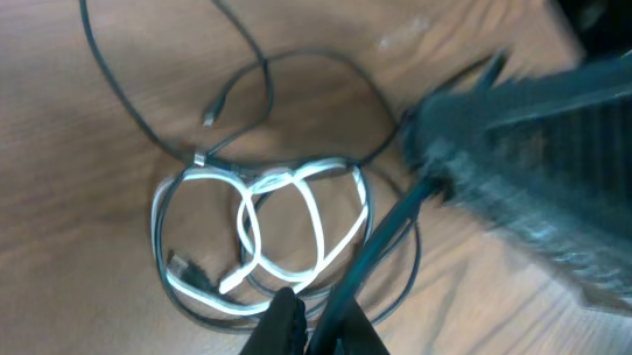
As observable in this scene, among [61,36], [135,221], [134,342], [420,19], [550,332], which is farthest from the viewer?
[420,19]

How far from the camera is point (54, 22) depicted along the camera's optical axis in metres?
0.302

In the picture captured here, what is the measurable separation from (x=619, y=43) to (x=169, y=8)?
0.334 metres

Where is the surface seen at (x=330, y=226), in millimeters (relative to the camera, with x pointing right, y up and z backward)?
(12, -40, -314)

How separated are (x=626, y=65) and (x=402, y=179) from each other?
0.267m

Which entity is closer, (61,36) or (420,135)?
(420,135)

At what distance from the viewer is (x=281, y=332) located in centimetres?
7.1

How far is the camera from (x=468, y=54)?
0.441m

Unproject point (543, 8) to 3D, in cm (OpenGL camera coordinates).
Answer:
(31.9, 23.7, -52.4)

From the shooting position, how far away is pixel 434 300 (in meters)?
0.320

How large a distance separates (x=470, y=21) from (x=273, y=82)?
279 mm

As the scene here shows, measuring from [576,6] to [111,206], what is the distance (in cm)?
28.8

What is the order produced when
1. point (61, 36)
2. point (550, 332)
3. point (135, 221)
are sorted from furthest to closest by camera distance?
1. point (550, 332)
2. point (61, 36)
3. point (135, 221)

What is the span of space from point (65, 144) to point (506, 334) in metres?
0.389

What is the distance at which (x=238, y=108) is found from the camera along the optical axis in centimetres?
32.5

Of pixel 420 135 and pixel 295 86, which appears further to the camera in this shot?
pixel 295 86

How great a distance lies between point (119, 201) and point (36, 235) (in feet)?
0.175

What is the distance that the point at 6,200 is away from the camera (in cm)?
24.9

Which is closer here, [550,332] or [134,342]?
[134,342]

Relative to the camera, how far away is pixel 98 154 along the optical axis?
27.7cm

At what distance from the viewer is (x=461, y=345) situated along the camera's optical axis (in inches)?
12.35

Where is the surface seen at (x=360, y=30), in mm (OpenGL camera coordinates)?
(48, 156, -401)

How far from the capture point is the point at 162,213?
0.907ft
